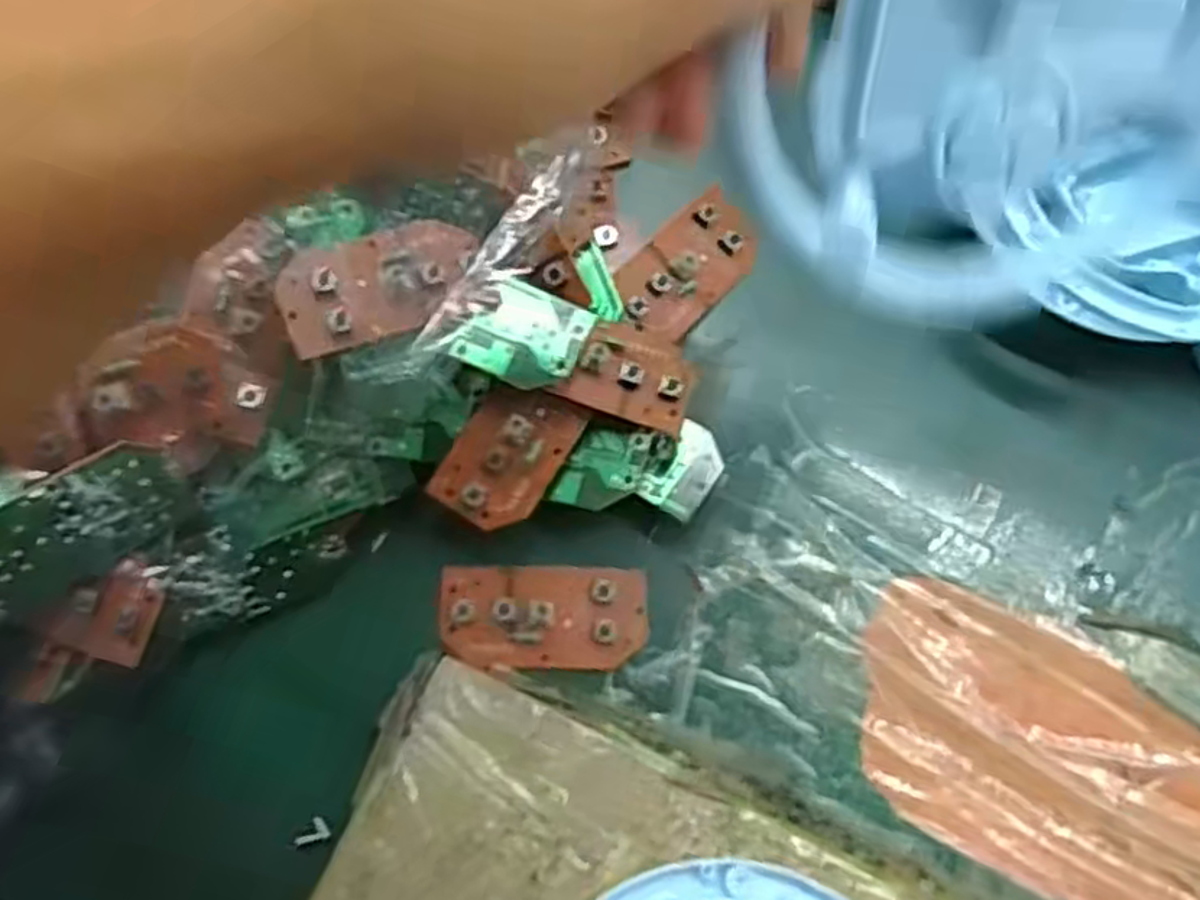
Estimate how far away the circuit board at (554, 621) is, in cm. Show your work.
Endpoints: (435, 622), (649, 619)
Physical size ≈ 6.3 cm
Size in pixels = √((649 - 435)² + (622 - 619)²) = 214 px
Focal length ≈ 970 px
Distance from the camera = focal length × physical size / size in pixels = 970 × 6.3 / 214 = 28.6 cm
